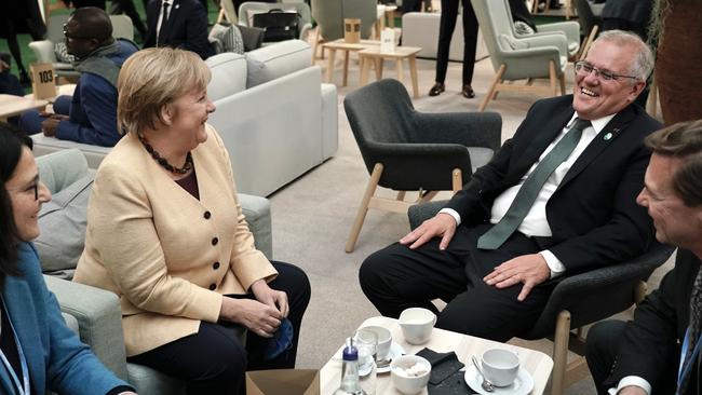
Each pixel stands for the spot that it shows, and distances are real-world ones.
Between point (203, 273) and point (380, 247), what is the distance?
1764 millimetres

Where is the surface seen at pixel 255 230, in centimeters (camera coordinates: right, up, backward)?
(-35, -12, -281)

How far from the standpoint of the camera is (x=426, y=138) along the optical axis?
3.97 m

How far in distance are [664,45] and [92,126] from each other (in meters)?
2.94

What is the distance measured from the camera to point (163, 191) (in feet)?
7.39

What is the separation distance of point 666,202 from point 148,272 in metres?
1.39

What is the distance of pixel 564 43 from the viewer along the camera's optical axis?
262 inches

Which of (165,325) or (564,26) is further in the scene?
(564,26)

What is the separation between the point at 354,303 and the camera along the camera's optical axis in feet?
11.4

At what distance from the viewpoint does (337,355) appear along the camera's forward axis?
2088mm

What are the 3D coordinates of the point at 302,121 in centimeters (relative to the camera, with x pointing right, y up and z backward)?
(-30, 48, -489)

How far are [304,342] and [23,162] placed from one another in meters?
1.66

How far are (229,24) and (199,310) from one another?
4.35 metres

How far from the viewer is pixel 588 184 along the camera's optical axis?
2594mm

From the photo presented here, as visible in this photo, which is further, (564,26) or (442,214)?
(564,26)

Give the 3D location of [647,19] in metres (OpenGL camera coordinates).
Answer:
(2.05, 1.23, -5.38)

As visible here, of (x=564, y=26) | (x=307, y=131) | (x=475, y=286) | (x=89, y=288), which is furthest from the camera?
(x=564, y=26)

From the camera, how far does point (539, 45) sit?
6.54 metres

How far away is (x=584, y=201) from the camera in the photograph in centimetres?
260

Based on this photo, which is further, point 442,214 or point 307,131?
point 307,131

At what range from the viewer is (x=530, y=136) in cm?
288

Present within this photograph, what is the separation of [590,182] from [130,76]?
151 cm

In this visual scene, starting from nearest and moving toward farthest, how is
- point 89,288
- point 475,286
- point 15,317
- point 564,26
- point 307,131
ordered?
point 15,317, point 89,288, point 475,286, point 307,131, point 564,26
